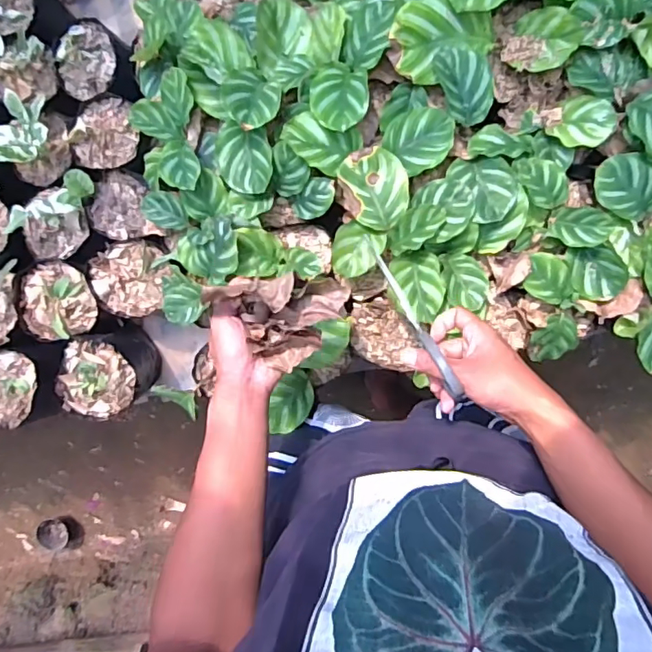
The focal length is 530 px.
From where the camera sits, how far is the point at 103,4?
88.7 centimetres

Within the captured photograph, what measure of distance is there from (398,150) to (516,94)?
0.594ft

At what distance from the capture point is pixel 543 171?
27.19 inches

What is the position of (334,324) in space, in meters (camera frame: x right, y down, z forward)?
(0.010, -0.002, 0.690)

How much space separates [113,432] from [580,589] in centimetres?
144.9

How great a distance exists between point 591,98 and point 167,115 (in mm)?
553

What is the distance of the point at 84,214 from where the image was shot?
78.5cm

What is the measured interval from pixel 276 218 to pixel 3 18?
1.730 feet

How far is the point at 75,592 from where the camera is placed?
1.442 m

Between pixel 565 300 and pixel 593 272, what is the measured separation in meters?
0.050

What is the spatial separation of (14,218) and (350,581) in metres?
0.709

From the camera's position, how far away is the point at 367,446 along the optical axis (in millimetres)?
560

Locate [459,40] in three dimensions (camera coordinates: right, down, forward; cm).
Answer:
(17.1, -36.8, 68.1)

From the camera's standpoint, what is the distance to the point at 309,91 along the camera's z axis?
68.1cm

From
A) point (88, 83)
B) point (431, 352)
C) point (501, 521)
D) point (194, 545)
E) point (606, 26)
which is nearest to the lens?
point (501, 521)

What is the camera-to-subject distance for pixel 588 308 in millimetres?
715

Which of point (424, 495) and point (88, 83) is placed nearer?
point (424, 495)

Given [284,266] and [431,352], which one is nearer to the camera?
[431,352]

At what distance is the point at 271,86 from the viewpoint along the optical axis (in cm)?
68.7

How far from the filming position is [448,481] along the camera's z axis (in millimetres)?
429

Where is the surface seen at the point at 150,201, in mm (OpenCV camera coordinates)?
(-246, -175, 731)

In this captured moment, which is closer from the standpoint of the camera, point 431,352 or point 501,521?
point 501,521

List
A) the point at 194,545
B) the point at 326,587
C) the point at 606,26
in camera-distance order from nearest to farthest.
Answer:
the point at 326,587
the point at 194,545
the point at 606,26
